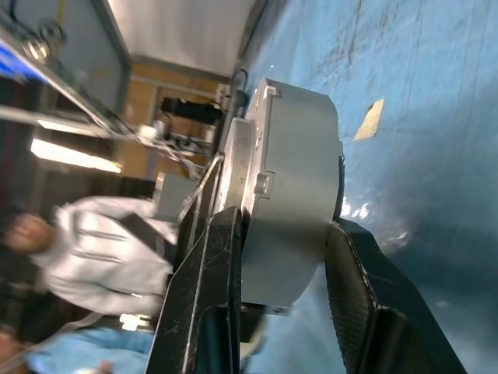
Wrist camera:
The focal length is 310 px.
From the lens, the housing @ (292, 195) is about 86 millimetres away.
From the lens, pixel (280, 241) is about 90 millimetres away.
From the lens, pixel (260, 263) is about 93 millimetres away.
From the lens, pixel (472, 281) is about 105 millimetres away.
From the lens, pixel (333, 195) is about 88 millimetres away.
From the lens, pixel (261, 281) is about 97 millimetres away.
